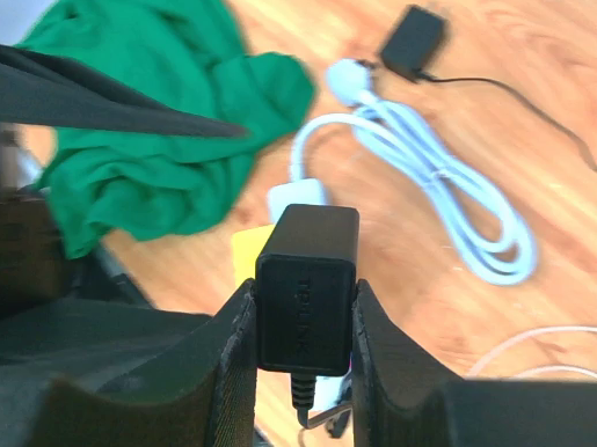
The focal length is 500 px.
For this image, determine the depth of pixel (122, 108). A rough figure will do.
Approximately 0.14 meters.
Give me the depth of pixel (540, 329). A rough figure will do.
Approximately 0.34 meters.
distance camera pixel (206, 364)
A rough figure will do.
Approximately 0.09 meters.
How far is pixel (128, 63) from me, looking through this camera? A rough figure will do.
Approximately 0.47 meters.
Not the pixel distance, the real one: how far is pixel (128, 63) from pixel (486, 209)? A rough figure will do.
Approximately 0.34 meters.
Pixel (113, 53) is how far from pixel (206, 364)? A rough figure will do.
Approximately 0.47 meters.
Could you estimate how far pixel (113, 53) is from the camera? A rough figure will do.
Approximately 0.49 meters.
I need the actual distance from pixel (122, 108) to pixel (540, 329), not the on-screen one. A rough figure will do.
Approximately 0.32 meters.
